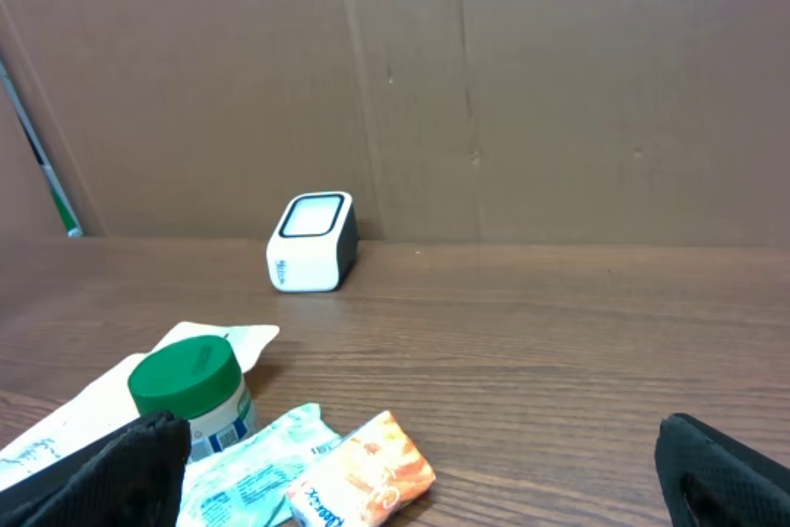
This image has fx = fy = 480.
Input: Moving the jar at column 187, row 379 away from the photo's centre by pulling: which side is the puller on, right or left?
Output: left
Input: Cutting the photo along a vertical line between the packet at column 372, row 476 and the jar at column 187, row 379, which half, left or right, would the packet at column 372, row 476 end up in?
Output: right
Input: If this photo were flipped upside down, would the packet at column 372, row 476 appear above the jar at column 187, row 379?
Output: yes
